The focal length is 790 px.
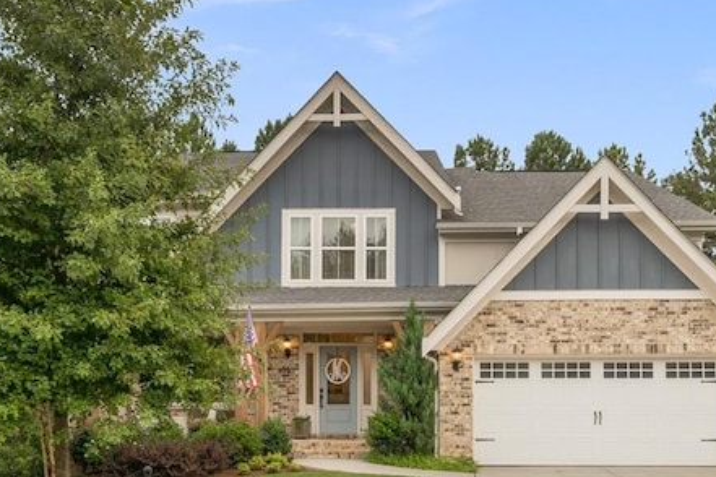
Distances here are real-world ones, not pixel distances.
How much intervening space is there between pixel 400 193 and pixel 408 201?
0.26 meters

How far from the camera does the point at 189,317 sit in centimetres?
893

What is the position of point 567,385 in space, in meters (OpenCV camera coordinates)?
(4.19, 2.94, 15.56)

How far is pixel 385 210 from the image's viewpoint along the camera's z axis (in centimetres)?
1808

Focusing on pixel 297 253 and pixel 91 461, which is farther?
pixel 297 253

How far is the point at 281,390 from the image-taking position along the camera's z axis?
1770 cm

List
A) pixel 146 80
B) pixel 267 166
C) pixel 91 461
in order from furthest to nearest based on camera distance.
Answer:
pixel 267 166 → pixel 91 461 → pixel 146 80

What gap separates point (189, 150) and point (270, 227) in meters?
8.12

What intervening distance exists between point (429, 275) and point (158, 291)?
9.94 m

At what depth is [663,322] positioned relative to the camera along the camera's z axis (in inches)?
605

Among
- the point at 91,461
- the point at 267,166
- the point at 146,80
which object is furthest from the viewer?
the point at 267,166

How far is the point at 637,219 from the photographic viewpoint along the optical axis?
15478 mm

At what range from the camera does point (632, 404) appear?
50.5 feet

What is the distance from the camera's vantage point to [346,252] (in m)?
18.1

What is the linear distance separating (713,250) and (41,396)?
31363mm

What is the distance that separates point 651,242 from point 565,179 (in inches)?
231

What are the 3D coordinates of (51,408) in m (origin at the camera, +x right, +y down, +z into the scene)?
(-3.31, 1.84, 8.65)

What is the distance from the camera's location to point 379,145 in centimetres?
1816

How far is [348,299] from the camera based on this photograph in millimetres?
16798

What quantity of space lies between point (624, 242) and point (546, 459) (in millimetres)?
4589

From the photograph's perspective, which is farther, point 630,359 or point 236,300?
point 630,359

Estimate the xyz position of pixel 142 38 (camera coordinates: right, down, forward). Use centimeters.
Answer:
(-261, -243, 990)
